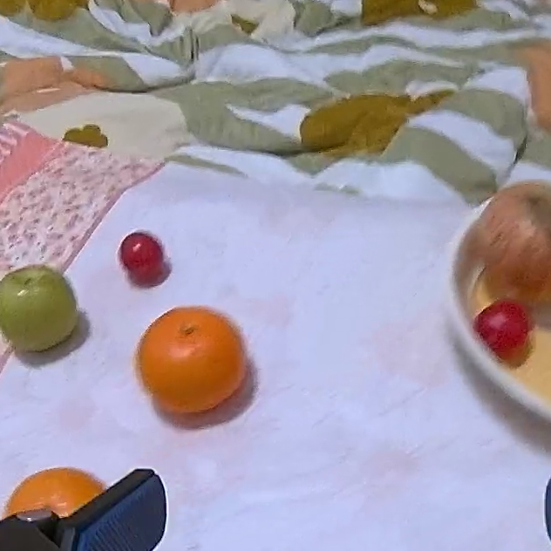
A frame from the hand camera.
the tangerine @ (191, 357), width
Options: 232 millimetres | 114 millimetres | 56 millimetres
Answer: 56 millimetres
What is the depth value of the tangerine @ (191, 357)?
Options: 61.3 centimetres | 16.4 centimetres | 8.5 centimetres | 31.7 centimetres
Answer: 31.7 centimetres
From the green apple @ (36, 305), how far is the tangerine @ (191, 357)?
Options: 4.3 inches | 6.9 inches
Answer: 4.3 inches
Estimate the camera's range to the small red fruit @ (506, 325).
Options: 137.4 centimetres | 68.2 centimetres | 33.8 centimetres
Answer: 33.8 centimetres
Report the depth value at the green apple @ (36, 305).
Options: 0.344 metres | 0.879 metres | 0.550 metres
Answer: 0.344 metres
